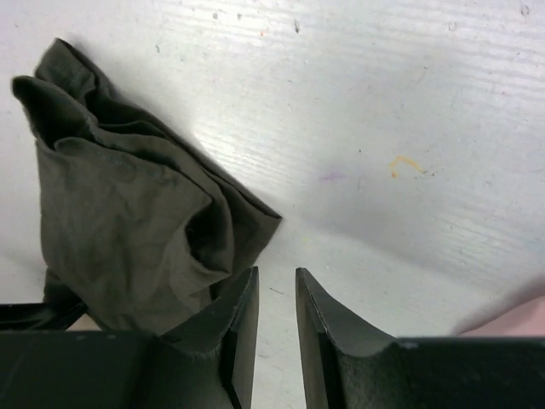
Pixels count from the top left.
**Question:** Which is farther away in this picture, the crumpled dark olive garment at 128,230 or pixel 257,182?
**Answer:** the crumpled dark olive garment at 128,230

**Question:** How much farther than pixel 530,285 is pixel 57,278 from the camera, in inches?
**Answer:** 4.4 inches

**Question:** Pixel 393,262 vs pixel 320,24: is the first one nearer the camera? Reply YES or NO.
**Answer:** NO

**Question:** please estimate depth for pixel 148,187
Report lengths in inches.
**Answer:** 8.1 inches

